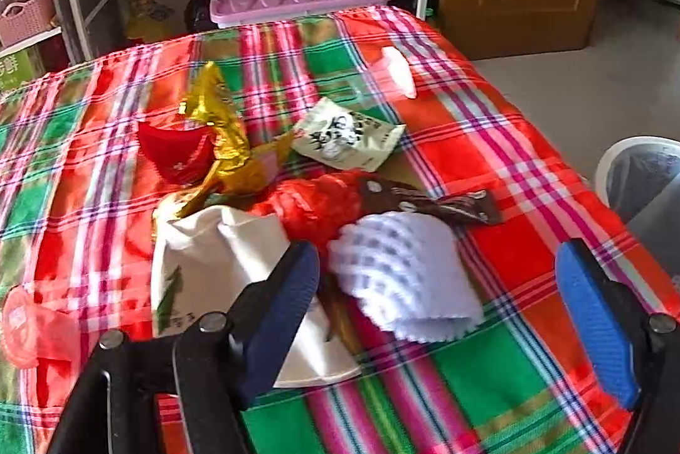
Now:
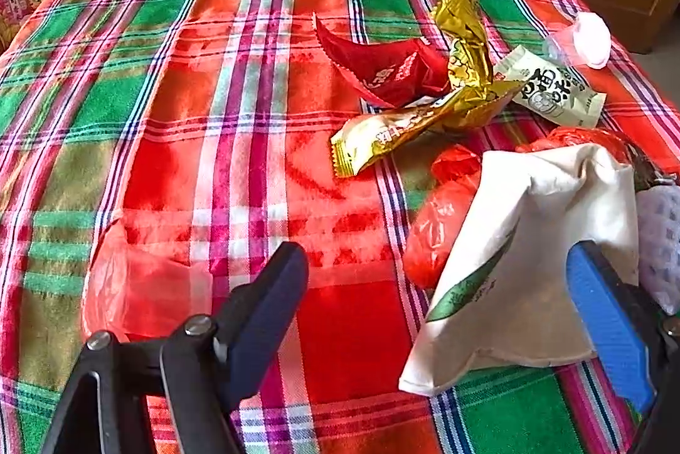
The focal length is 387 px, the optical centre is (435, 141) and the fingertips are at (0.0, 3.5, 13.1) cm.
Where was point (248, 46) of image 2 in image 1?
[112, 147]
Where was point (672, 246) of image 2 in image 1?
[371, 272]
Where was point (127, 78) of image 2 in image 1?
[38, 186]
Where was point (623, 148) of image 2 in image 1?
[354, 187]
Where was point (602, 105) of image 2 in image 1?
[398, 137]
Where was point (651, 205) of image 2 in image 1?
[350, 238]
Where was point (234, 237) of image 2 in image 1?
[91, 293]
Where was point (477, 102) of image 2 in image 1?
[235, 170]
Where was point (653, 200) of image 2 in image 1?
[353, 233]
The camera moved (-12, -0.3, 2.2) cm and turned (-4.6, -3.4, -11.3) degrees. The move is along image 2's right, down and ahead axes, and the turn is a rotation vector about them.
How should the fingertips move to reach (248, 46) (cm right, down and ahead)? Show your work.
In image 1: (112, 147)
Lens distortion: too large to triangulate
Depth by eye: about 21.7 cm
Right of the camera: about -11.7 cm
Down from the camera: about -6.0 cm
From the fingertips = (right, down, depth) - fingertips = (-11.7, -6.0, 21.7) - (0.0, 3.5, 13.1) = (-11.7, -9.5, 8.6) cm
Between the fingers? no
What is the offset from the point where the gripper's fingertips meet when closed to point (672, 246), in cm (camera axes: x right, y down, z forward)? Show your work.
In image 1: (371, 272)
Lens distortion: too large to triangulate
Depth by eye: about 12.4 cm
Right of the camera: about 9.1 cm
Down from the camera: about 4.0 cm
From the fingertips = (right, down, depth) - fingertips = (9.1, 4.0, 12.4) - (0.0, 3.5, 13.1) = (9.1, 0.5, -0.7) cm
Between the fingers? no
